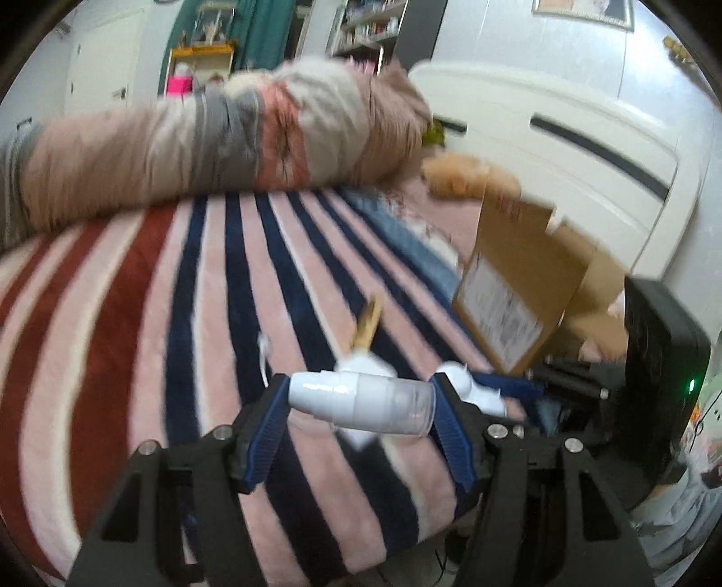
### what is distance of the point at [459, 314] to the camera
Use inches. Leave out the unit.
14.2

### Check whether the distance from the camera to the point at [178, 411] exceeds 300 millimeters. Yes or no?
No

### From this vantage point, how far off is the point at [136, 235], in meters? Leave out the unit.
0.350

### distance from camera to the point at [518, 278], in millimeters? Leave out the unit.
251

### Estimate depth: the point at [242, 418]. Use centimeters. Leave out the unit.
8.2

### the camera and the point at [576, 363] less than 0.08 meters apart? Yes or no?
No

